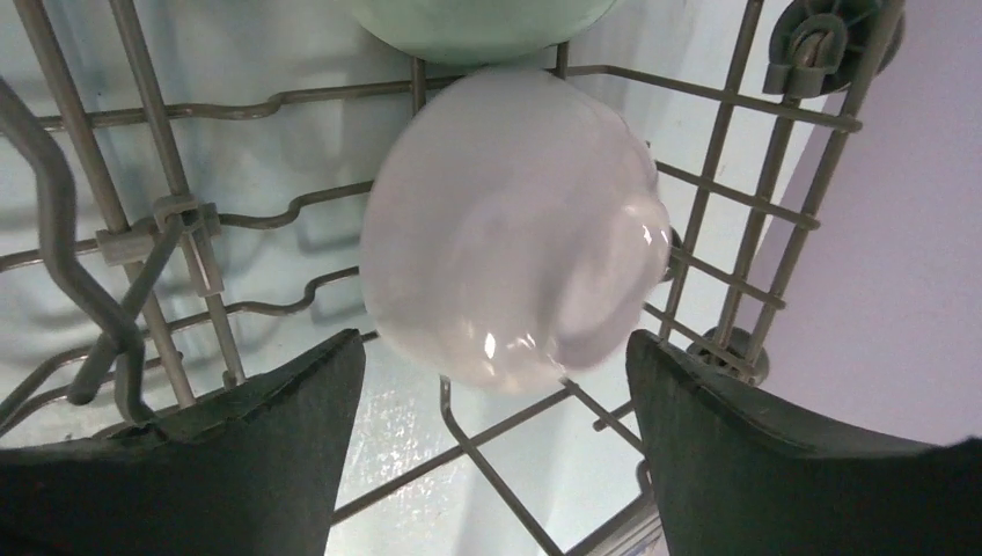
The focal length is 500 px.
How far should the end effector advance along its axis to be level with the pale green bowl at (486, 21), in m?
Roughly 0.045 m.
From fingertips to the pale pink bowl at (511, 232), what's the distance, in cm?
Close to 3.7 cm.
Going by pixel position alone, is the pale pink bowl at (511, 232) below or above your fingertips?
The pale pink bowl at (511, 232) appears above the fingertips in the image.
